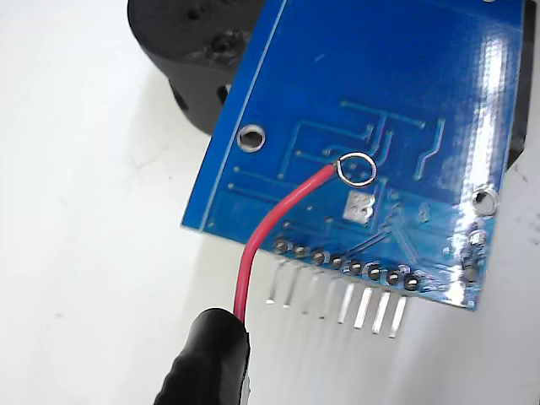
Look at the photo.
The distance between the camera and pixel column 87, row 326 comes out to 246 millimetres.
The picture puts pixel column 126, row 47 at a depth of 283 millimetres.
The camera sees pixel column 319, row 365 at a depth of 230 millimetres.
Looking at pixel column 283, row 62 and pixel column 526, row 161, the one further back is pixel column 526, row 161.
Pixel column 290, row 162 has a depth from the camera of 170 millimetres.
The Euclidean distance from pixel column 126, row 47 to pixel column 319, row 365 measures 184 millimetres.
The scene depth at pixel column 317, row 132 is 172 millimetres.
